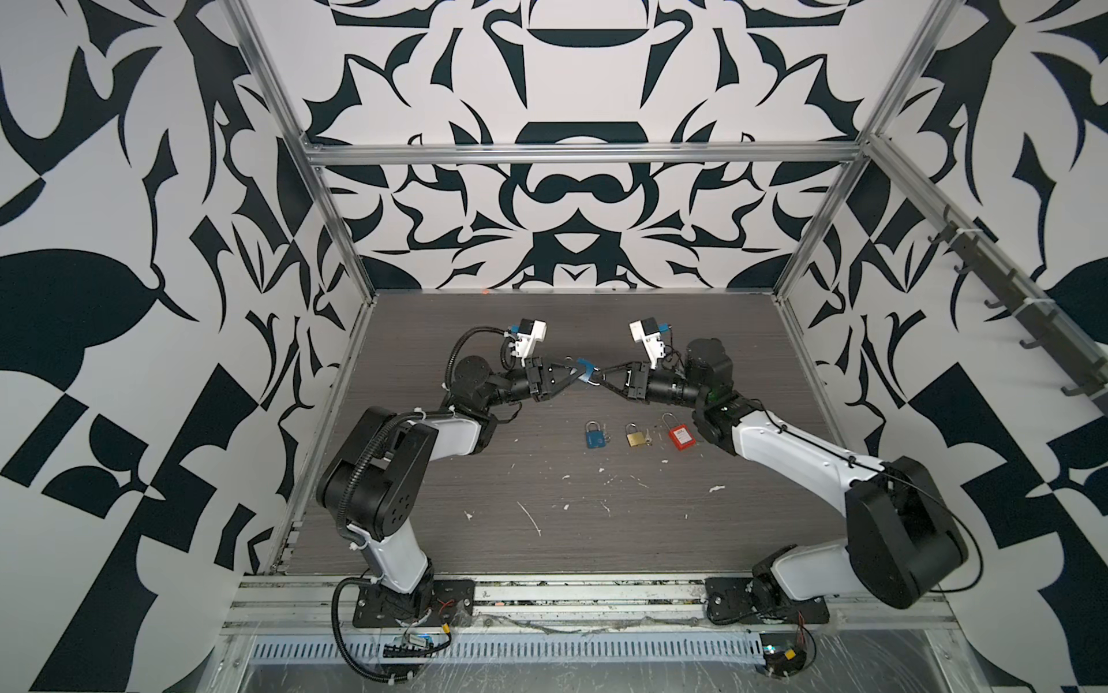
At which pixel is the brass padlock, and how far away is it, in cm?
(635, 437), 96.5 cm
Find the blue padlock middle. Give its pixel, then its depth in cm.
(596, 438), 95.0 cm
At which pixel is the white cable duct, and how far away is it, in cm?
(689, 645), 72.3 cm
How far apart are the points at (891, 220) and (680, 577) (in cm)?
81.8
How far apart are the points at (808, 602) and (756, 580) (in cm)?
7.4
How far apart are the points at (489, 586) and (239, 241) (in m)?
0.76
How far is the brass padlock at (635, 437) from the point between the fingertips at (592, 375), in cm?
26.6
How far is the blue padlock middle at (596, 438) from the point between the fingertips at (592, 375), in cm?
23.1
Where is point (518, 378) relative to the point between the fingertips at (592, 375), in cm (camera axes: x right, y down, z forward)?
-12.9, 0.3, -2.3
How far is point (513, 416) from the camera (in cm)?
78.6
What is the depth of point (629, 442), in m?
0.95
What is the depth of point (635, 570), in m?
0.80
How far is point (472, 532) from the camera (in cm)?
84.4
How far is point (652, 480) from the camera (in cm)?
90.9
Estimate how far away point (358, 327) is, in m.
1.22
